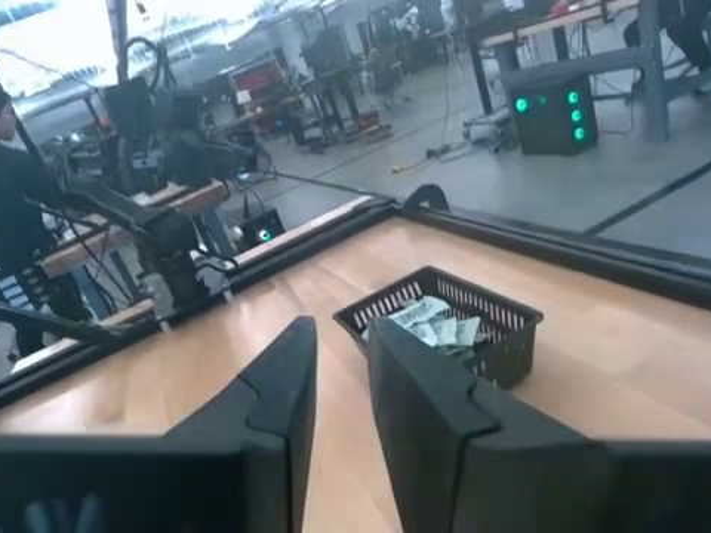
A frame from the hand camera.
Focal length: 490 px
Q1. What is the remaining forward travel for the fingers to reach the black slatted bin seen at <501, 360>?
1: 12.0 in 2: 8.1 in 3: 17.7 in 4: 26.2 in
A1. 2: 8.1 in

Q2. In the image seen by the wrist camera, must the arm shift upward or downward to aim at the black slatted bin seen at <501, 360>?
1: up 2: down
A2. 2: down

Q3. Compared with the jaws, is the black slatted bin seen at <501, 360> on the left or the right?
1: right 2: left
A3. 1: right

